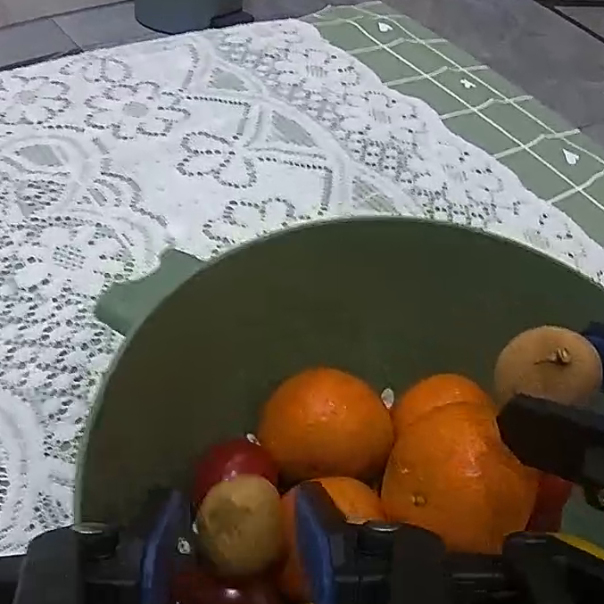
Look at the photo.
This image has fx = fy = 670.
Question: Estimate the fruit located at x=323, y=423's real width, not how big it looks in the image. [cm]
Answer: 4.4 cm

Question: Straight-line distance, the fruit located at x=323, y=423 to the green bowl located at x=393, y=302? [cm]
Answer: 5.1 cm

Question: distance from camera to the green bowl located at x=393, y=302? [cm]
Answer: 22.6 cm

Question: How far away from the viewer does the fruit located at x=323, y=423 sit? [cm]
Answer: 20.7 cm

